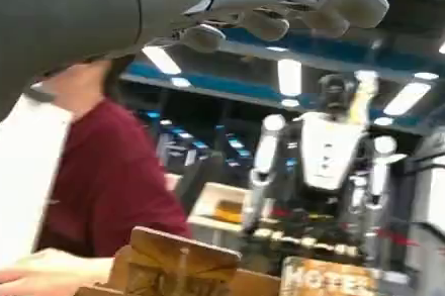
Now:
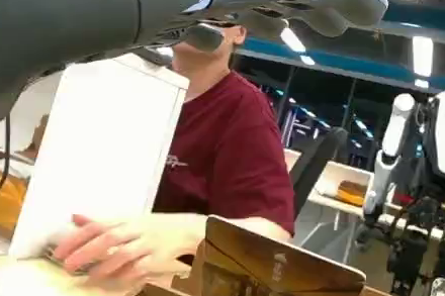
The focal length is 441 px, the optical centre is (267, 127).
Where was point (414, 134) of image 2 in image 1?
[284, 152]
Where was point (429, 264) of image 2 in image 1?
hidden
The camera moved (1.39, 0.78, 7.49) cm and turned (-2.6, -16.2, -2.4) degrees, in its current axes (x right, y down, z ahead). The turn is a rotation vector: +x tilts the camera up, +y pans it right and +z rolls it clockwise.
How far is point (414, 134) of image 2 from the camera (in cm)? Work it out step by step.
Match in image 1: (284, 152)
Lens distortion: small
Without the rotation = (284, 152) rotated by (2.6, 16.2, 2.4) degrees = (413, 136)
Disparity in y = 136 − 134 = 2 px, too small to triangulate
Depth by eye ≈ 194.2 cm
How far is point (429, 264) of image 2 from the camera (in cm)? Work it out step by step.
Match in image 1: hidden, so can't triangulate
Depth by eye ≈ 187.0 cm
